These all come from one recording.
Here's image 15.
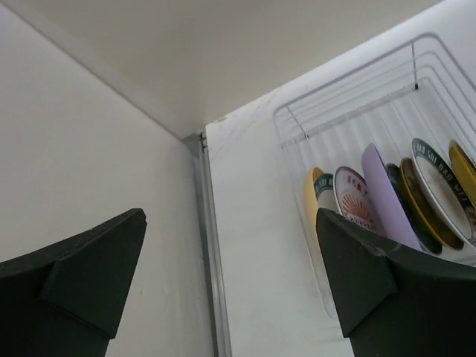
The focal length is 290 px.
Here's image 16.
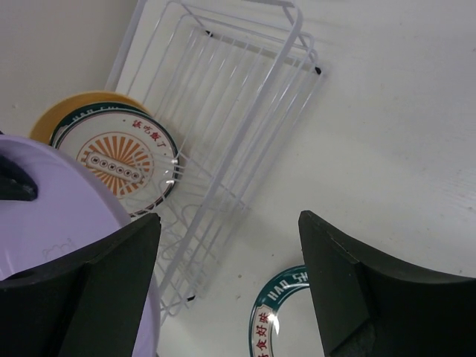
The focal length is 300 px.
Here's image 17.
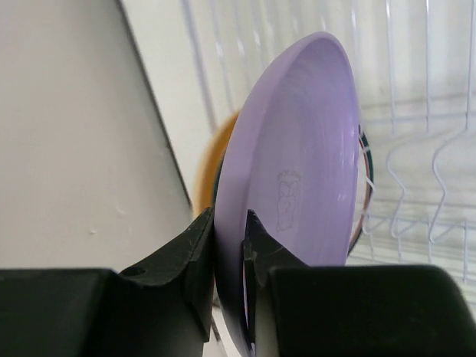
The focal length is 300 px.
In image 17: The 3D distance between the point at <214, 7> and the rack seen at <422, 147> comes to 308 mm.
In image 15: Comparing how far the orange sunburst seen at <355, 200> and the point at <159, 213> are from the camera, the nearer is the orange sunburst seen at <355, 200>.
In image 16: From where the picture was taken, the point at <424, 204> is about 267 mm away.
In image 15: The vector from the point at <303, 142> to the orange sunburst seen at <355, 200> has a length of 257 mm.
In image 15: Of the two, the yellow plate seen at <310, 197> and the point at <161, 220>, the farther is the point at <161, 220>.
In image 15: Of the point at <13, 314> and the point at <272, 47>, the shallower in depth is the point at <13, 314>.
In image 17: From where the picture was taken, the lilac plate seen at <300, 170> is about 200 mm away.
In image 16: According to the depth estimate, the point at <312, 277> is 123 mm from the camera.
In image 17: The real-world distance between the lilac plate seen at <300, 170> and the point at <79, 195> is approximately 432 mm.
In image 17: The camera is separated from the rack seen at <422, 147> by 302 mm.
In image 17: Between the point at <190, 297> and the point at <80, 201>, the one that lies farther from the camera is the point at <80, 201>.
